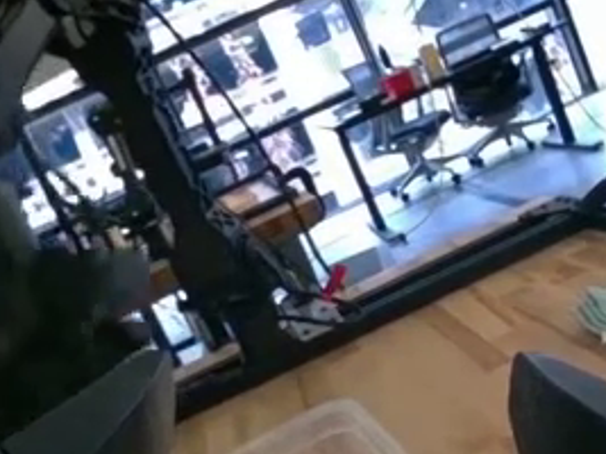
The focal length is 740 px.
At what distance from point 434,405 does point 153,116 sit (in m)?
0.36

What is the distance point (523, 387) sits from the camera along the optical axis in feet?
0.34

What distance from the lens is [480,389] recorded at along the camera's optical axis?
57.1 cm

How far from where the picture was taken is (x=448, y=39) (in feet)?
14.17

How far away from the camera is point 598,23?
430.5cm

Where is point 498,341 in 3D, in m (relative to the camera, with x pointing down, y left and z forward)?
(0.100, -0.170, 0.642)

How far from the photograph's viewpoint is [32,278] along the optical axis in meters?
0.45

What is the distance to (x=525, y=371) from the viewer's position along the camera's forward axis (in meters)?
0.10

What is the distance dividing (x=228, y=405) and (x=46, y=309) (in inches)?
14.23

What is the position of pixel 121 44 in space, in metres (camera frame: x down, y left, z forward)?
(-0.166, 0.166, 0.680)

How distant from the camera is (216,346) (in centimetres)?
83.4

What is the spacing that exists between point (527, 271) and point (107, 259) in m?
0.49

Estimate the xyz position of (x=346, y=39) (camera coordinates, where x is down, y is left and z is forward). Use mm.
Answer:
(-1069, -244, 4294)

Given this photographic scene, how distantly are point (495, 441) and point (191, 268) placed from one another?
34.9 centimetres

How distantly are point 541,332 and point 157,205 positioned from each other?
36.9cm

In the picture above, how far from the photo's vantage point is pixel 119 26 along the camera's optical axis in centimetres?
67.5

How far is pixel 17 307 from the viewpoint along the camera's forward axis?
0.44 metres

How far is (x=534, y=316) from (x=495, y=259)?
0.17 meters
